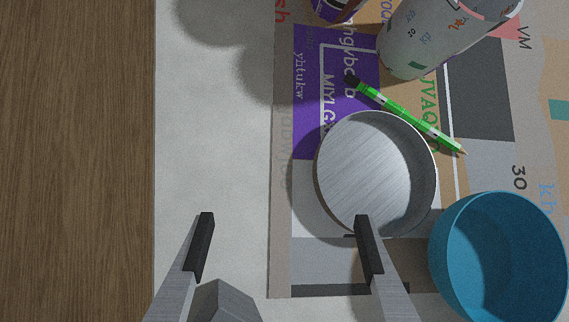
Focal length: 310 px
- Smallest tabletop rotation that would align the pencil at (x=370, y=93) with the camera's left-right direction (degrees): 30
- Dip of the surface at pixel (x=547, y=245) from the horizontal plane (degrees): 84
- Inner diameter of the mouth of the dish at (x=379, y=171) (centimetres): 10.7
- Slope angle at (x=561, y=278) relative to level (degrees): 89
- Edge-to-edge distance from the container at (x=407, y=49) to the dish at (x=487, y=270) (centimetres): 11.4
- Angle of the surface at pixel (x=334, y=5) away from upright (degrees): 9
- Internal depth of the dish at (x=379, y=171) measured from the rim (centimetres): 1.4
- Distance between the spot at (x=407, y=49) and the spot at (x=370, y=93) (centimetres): 4.6
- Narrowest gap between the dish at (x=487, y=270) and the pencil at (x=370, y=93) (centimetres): 4.4
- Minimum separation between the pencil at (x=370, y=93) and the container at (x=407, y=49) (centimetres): 2.8
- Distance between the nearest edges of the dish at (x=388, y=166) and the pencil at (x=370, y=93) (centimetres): 0.9
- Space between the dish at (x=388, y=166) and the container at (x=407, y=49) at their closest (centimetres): 4.7
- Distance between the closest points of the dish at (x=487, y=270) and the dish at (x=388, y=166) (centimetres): 0.8
